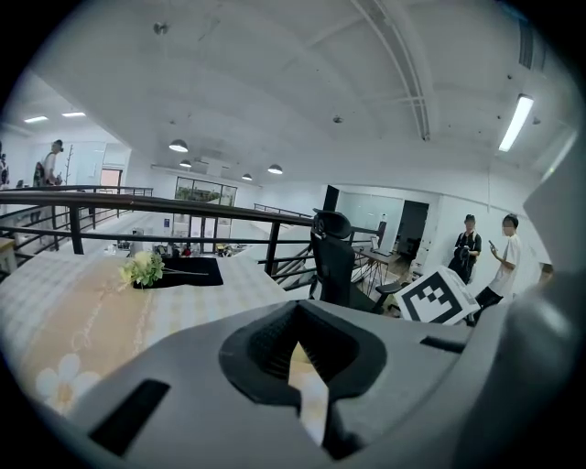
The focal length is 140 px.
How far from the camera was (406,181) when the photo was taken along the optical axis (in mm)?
2656

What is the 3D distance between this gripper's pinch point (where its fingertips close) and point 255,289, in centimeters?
46.5

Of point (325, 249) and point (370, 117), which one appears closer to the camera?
point (325, 249)

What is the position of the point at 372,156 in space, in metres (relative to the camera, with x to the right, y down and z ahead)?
(2.135, -2.123, 3.252)

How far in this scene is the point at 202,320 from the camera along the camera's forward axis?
30.1cm

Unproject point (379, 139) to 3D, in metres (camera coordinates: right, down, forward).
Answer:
(2.347, -2.591, 3.063)

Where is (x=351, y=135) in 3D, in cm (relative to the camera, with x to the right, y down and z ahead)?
(163.4, -284.5, 337.3)

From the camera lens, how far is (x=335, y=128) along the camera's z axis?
3.266 metres

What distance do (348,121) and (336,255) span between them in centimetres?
379.0

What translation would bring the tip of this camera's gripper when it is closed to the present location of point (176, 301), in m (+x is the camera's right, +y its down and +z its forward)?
(-0.371, 0.158, 0.212)

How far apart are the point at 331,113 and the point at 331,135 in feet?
3.079

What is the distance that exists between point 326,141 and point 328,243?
4493 millimetres

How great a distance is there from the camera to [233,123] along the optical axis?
338.2 centimetres

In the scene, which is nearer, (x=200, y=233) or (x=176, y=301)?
(x=176, y=301)

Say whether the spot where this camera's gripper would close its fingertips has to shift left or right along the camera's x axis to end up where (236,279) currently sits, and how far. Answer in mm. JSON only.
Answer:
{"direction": "left", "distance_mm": 252}

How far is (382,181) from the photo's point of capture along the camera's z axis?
3079 mm

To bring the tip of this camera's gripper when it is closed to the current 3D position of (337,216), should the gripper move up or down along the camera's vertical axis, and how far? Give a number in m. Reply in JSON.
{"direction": "up", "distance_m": 0.146}

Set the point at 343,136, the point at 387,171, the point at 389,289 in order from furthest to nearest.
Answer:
the point at 343,136 → the point at 387,171 → the point at 389,289

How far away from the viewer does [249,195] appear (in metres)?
6.744

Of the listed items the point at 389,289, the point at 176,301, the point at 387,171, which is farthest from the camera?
the point at 387,171

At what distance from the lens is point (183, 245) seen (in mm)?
6086

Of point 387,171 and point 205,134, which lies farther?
point 205,134

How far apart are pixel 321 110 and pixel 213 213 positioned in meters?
3.599

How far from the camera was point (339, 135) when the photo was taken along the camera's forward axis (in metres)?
3.522

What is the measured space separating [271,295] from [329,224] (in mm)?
543

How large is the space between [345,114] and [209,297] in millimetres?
4086

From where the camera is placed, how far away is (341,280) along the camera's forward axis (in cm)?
78.3
